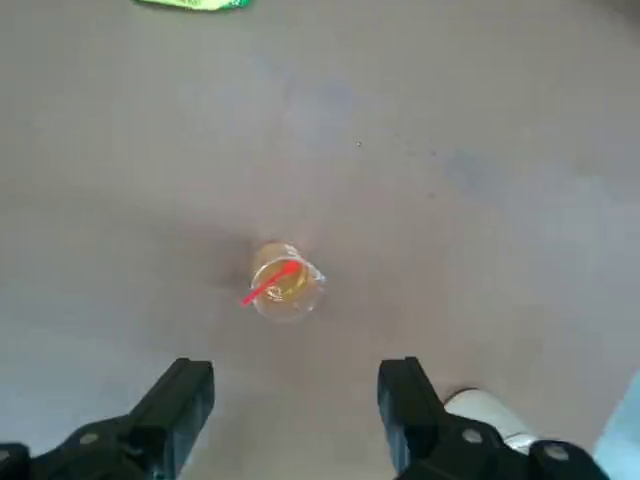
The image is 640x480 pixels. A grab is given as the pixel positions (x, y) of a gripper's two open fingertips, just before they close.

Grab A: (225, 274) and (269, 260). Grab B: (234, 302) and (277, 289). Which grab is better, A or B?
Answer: B

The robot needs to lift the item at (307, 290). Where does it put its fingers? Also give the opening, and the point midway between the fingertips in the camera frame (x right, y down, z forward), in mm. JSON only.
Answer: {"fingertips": [[247, 271], [323, 270]], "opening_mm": 90, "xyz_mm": [-44, 32, 457]}

